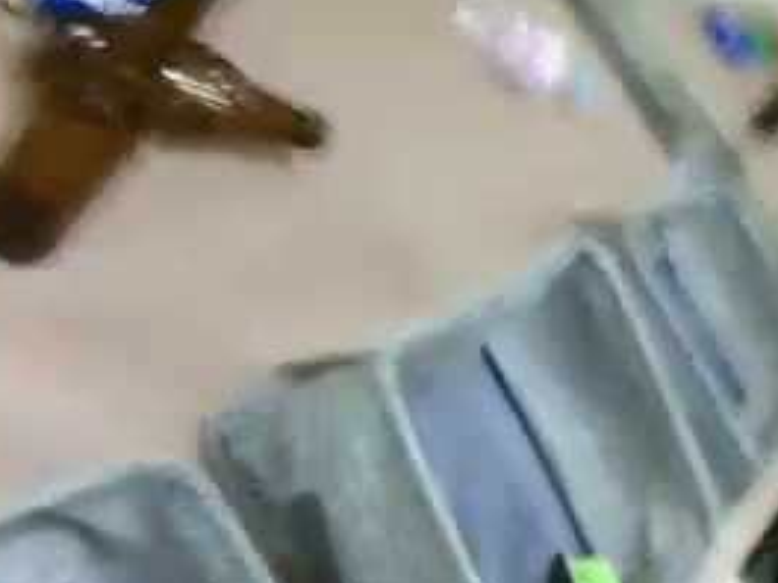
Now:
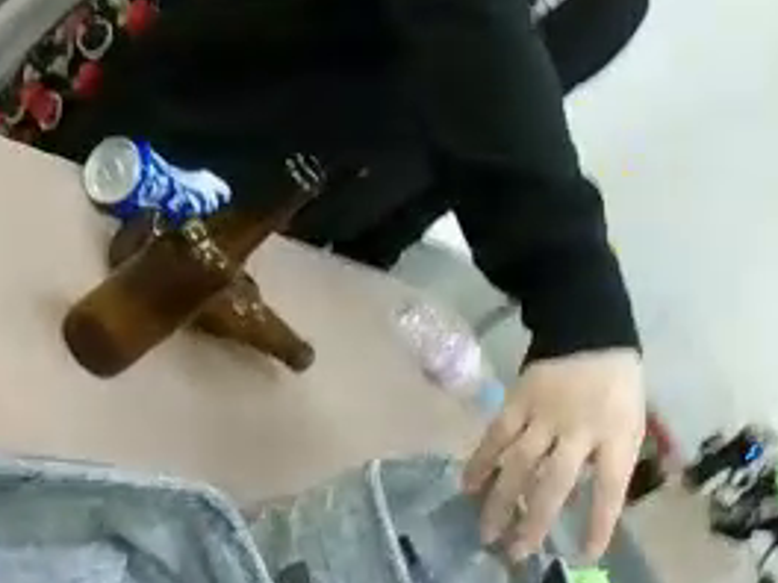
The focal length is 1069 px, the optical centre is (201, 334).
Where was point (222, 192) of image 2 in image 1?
out of view
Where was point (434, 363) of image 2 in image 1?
[507, 60]
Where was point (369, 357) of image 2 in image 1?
[418, 85]
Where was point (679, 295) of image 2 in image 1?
out of view
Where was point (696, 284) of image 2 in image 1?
out of view
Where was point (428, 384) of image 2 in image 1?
[502, 93]
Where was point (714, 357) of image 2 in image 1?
out of view
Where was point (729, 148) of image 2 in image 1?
out of view
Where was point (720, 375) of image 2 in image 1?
out of view
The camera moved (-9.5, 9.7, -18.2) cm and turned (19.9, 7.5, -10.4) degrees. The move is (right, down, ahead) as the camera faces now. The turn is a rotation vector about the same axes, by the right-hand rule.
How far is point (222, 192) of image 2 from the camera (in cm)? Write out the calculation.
Match in image 1: out of view, so can't triangulate
Depth by eye: about 86.8 cm
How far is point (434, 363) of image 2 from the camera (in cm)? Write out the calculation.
Match in image 1: (507, 60)
Lens distortion: too large to triangulate
Depth by eye: about 114.1 cm
